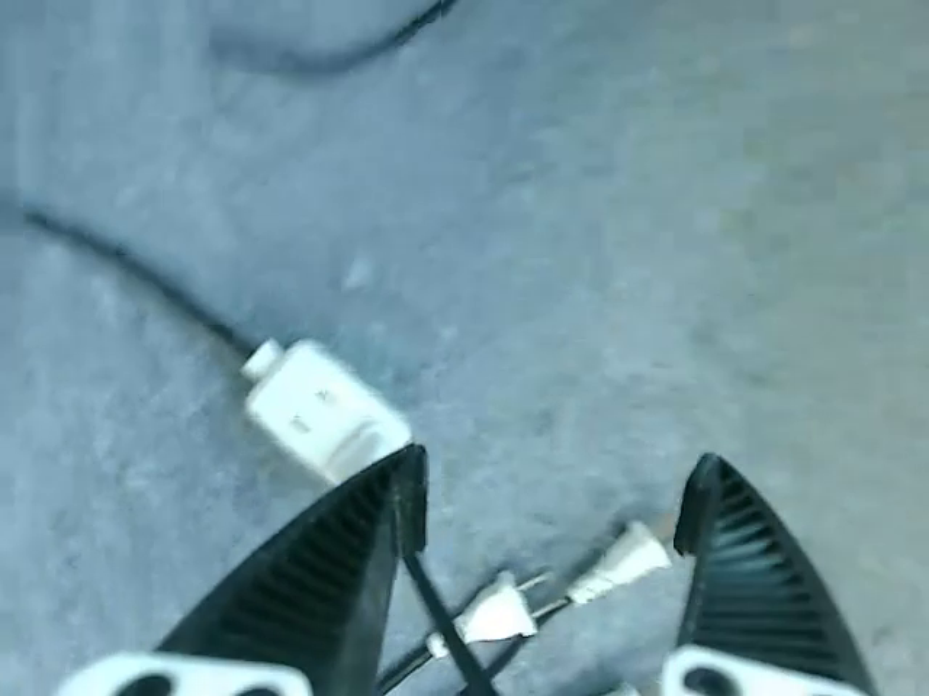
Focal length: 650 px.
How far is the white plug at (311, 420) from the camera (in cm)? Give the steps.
True size ≈ 3.3 cm
Edge pixels: (286, 450), (353, 372)
Size in the image = √((353 − 286)² + (450 − 372)²) = 103 px
Distance = focal length × true size / size in the image = 650 × 3.3 / 103 = 20.8 cm
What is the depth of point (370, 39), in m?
0.20
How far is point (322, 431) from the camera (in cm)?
20.9
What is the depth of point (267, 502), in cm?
22.9
